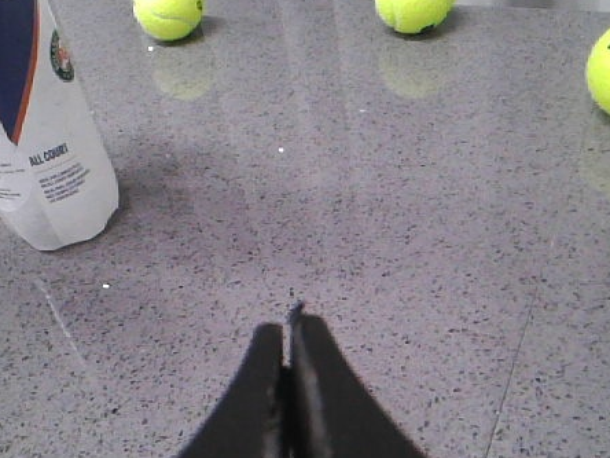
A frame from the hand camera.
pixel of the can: 2,63
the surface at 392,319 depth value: 13.9 inches
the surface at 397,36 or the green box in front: green box not visible
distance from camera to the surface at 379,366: 13.0 inches
